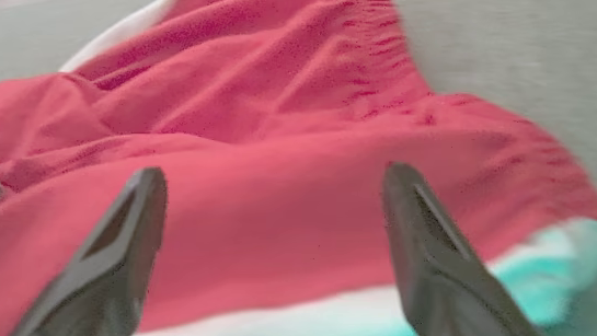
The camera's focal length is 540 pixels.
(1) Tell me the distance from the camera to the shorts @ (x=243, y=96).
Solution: About 8.2 in.
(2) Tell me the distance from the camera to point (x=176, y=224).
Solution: About 5.6 in.
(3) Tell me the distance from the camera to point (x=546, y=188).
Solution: About 5.3 in.
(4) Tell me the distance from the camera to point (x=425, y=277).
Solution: About 3.3 in.
